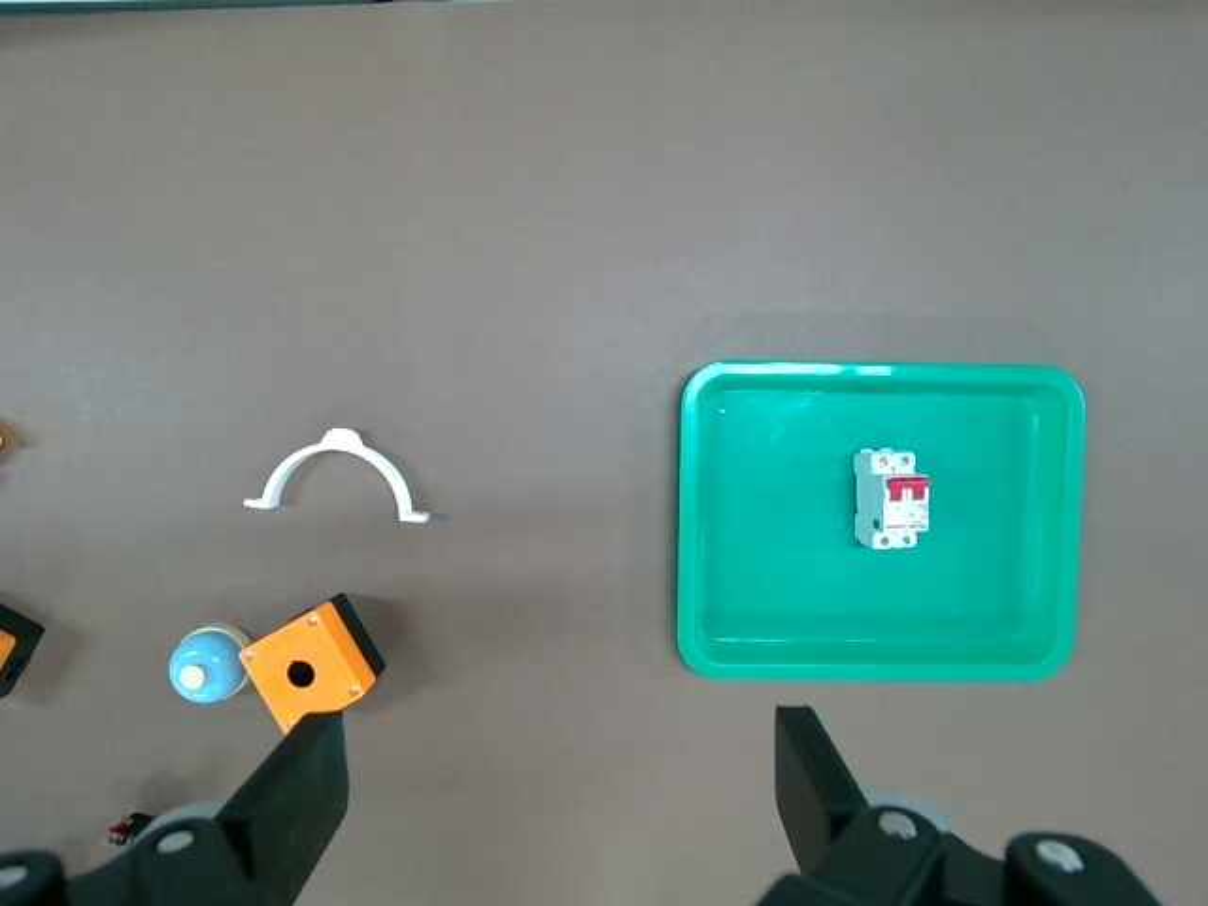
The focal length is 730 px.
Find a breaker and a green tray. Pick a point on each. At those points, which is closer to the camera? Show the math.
Breaker: at (891, 491), depth ≈ 55.6 cm
Green tray: at (786, 599), depth ≈ 63.1 cm
Compare the depths: 55.6 < 63.1
Closer to the camera: breaker
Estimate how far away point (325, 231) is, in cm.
61.0
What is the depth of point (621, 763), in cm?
63.9
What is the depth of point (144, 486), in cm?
62.3
